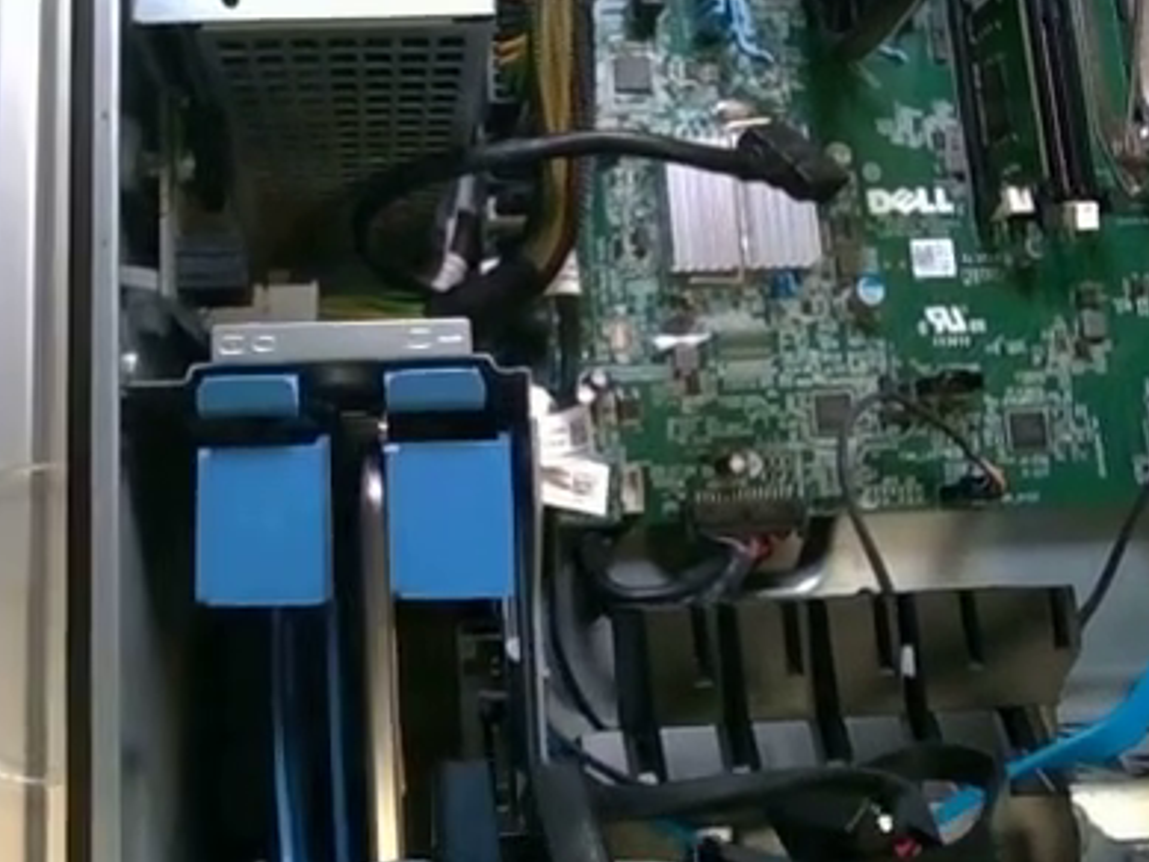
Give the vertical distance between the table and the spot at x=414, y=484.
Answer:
0.158 metres
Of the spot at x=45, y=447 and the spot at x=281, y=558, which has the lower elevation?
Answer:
The spot at x=45, y=447
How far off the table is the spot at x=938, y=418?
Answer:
0.031 metres
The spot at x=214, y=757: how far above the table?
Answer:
0.116 metres
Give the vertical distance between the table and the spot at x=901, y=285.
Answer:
0.018 metres
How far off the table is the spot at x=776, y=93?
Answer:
0.019 metres
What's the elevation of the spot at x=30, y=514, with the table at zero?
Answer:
0.000 metres
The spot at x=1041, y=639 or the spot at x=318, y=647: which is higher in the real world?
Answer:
The spot at x=318, y=647
